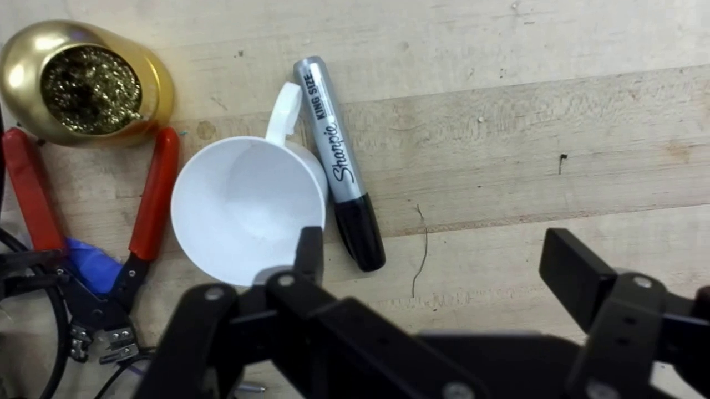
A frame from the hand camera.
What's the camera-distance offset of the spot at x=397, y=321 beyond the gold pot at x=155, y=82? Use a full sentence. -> Relative to the gold pot at x=155, y=82, the spot at x=397, y=321 is further back by 0.05 metres.
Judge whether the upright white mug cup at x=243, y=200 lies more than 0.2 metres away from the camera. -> Yes.
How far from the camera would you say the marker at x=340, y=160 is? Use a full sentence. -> From the viewpoint of this photo, the marker at x=340, y=160 is 0.25 metres away.
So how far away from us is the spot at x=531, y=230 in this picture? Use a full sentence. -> From where the picture was taken, the spot at x=531, y=230 is about 0.28 metres away.
